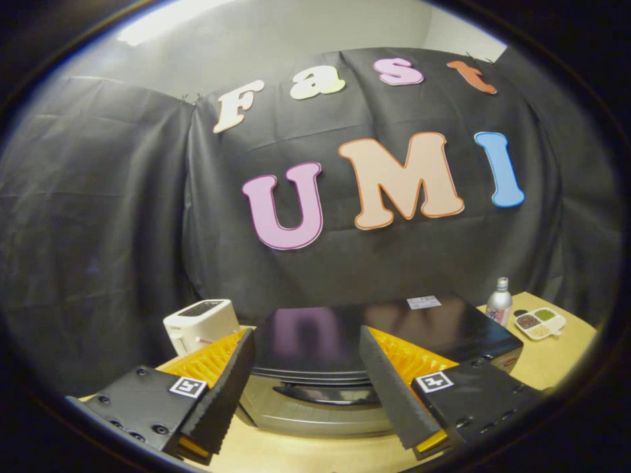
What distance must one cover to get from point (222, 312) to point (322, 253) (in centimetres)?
35.3

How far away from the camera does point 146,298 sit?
1.859 ft

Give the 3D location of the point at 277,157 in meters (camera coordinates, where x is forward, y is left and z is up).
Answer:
(0.697, 0.128, 0.314)

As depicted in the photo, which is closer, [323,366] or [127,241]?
[323,366]

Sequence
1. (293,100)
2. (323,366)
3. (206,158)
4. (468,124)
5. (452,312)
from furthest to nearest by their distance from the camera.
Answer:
(206,158)
(293,100)
(468,124)
(452,312)
(323,366)

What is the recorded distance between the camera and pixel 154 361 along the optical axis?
48.5 cm

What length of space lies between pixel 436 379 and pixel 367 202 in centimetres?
58.7

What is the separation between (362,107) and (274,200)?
0.487 metres

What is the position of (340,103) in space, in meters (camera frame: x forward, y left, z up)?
(0.629, -0.090, 0.541)

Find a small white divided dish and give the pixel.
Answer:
(539, 323)

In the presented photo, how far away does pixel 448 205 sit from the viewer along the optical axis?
54.5cm

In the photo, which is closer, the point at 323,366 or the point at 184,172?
the point at 323,366

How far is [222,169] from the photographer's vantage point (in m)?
0.774

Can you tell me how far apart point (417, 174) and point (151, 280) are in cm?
97.8

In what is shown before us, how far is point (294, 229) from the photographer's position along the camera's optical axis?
0.684 m

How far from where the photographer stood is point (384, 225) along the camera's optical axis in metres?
0.602

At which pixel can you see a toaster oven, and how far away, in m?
(386,325), 0.249 m

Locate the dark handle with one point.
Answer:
(320, 395)

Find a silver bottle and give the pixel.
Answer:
(499,301)

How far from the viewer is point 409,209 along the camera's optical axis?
1.892 ft

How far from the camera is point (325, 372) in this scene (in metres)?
0.171

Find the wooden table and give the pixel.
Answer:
(549, 359)

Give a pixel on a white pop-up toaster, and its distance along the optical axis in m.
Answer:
[201, 323], 0.407 m
